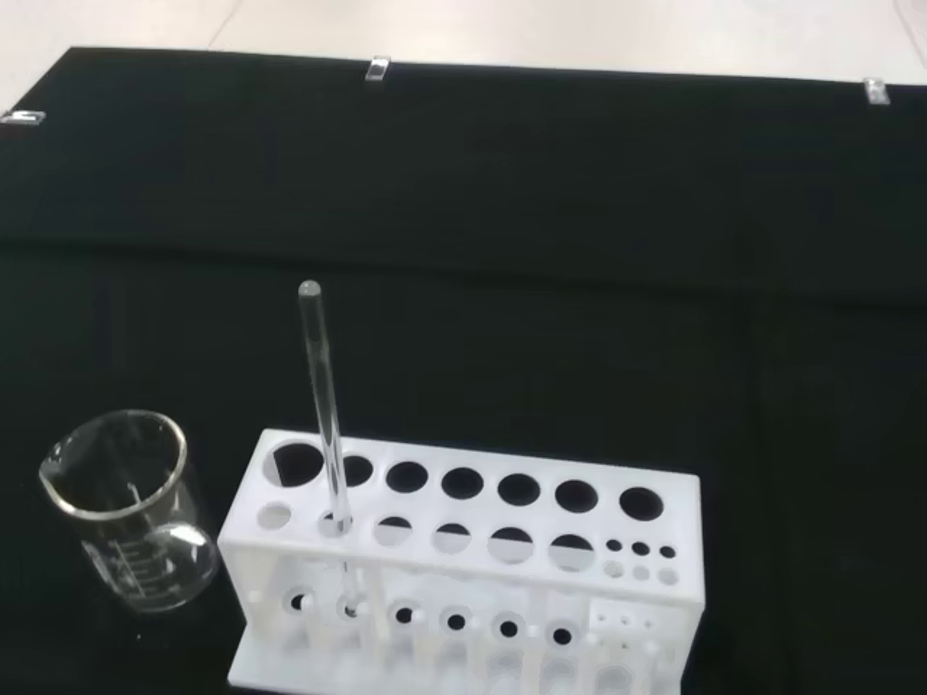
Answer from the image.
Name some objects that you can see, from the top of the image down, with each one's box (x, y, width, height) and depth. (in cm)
glass stirring rod: [298, 281, 61, 336]; 30.8 cm
glass beaker: [39, 410, 180, 202]; 48.1 cm
white test tube rack: [219, 430, 485, 265]; 41.0 cm

